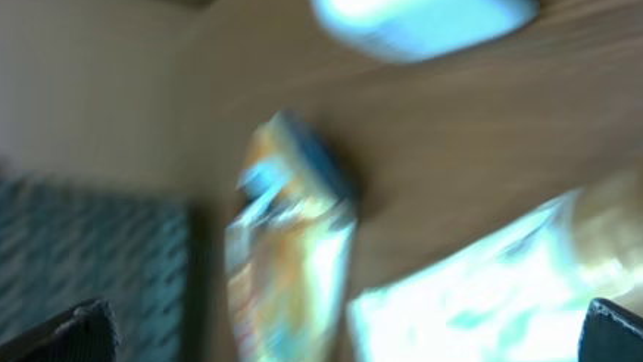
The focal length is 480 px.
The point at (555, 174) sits nineteen centimetres from the camera.
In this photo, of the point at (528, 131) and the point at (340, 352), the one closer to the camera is the point at (528, 131).
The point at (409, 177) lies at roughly twenty-seven centimetres from the camera.
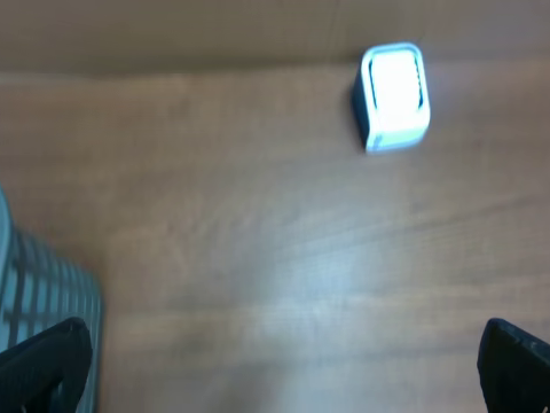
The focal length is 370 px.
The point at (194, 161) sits fifty-six centimetres from the camera.
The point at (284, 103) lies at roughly sixty centimetres from the camera.
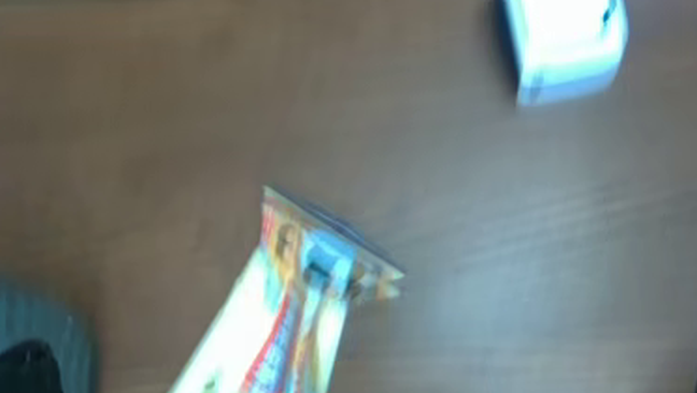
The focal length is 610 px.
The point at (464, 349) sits fifty centimetres from the camera.
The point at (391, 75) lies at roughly fifty-seven centimetres from the camera.
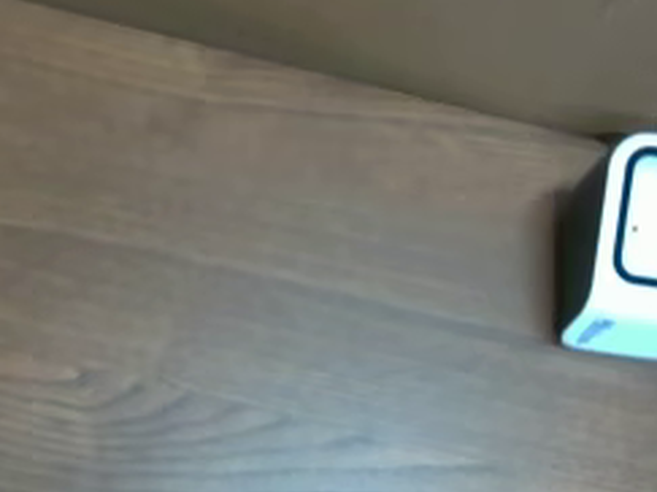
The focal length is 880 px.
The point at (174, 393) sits fifty-four centimetres from the camera.
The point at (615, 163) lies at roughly fifty-seven centimetres from the camera.
